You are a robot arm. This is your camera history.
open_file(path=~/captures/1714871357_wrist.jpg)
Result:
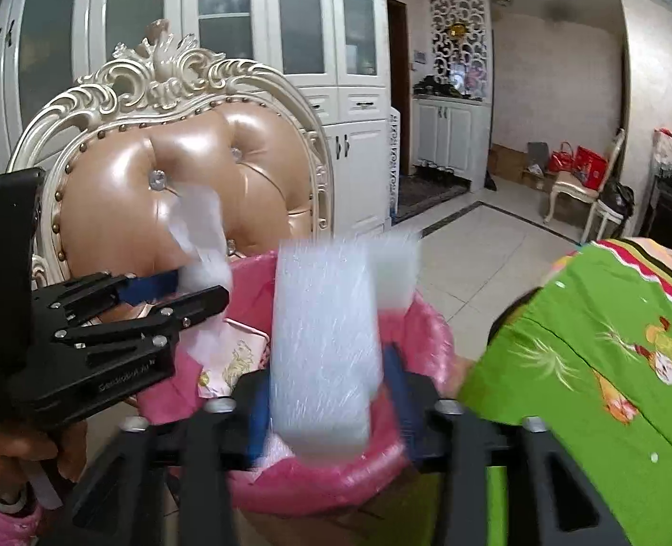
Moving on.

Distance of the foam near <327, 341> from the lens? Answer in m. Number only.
0.09
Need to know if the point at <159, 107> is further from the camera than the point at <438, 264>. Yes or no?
no
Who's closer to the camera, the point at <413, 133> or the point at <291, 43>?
point at <291, 43>
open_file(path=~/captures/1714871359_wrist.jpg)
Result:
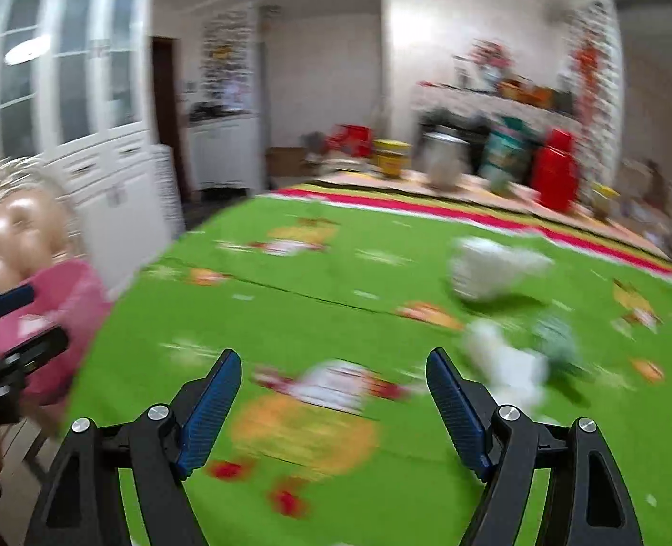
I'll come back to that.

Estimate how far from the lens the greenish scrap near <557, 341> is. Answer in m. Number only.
0.22
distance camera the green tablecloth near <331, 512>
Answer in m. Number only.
0.14
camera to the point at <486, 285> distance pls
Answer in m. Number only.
0.31
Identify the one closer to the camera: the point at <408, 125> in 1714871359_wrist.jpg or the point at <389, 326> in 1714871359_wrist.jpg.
point at <389, 326> in 1714871359_wrist.jpg
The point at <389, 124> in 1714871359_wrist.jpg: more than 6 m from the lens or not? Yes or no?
no
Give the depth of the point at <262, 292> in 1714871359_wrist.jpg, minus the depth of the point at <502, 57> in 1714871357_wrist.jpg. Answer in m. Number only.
-2.26
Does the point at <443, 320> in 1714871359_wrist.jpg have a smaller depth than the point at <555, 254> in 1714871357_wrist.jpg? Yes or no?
yes
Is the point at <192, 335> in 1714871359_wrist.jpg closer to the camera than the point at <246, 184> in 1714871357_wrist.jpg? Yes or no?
yes
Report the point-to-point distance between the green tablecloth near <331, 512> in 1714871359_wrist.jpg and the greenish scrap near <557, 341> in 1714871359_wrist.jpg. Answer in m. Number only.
0.25
